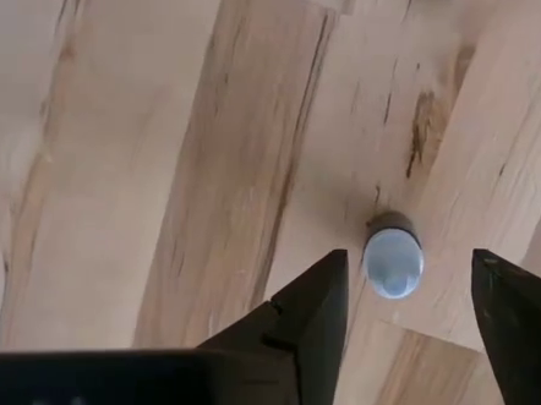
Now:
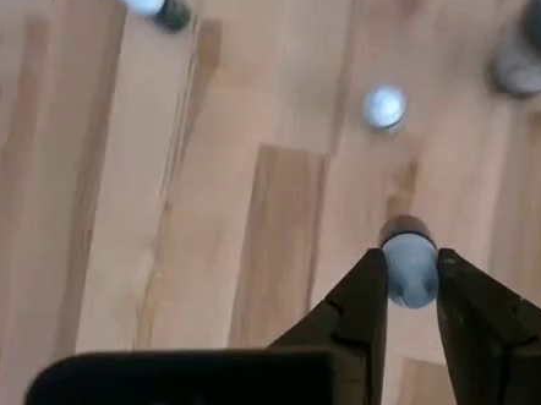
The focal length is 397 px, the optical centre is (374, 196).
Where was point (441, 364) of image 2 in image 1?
[452, 341]
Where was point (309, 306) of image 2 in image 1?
[273, 242]
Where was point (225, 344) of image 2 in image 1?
[147, 275]
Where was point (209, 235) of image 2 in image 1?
[134, 109]
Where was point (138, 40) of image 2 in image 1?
out of view
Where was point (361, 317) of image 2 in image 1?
on the gripper
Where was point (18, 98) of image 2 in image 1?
out of view
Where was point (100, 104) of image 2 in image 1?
out of view
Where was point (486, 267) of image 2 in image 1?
out of view
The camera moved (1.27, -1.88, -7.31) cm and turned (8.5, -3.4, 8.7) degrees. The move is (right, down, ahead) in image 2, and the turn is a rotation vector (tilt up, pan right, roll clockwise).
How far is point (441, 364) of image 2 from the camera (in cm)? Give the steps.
In image 1: (452, 341)
Lens distortion: small
Corrected for the turn = (452, 341) rotated by (-8.5, 3.4, -8.7) degrees = (511, 398)
Shift in x = 511 - 441 = 70 px
Pixels from centre = 511 - 374 = 137 px
Depth = (focal length * move right - pixels from centre * move ahead) / shift = (397 * 1.27 - 137 * (-7.31)) / 70 = (504.19 - (-1001.47)) / 70 = 1505.66 / 70 = 21.5 cm
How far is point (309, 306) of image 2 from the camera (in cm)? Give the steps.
In image 1: (273, 242)
Lens distortion: small
Corrected for the turn = (273, 242) rotated by (-8.5, 3.4, -8.7) degrees = (308, 315)
Shift in y = 315 - 306 = 9 px, too small to triangulate
Depth ~ 21.8 cm
